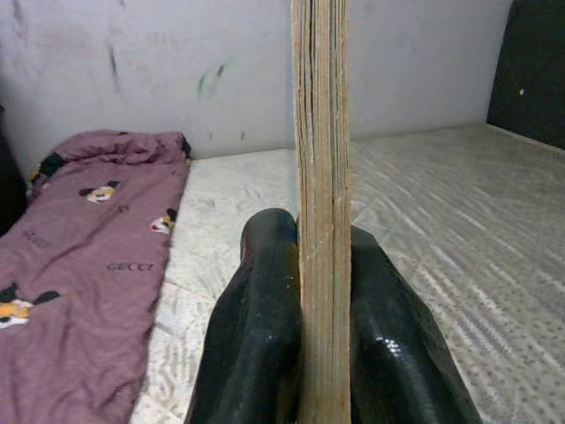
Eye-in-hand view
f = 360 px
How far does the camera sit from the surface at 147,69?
About 1215 mm.
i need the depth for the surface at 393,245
About 797 mm.
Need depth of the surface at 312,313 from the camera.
About 64 mm.
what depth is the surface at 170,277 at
About 754 mm.
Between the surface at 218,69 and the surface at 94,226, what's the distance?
About 690 mm.
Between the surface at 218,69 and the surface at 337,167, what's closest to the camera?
The surface at 337,167.
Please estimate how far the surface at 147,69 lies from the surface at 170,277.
About 804 mm.
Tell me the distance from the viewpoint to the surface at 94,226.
About 903 mm.
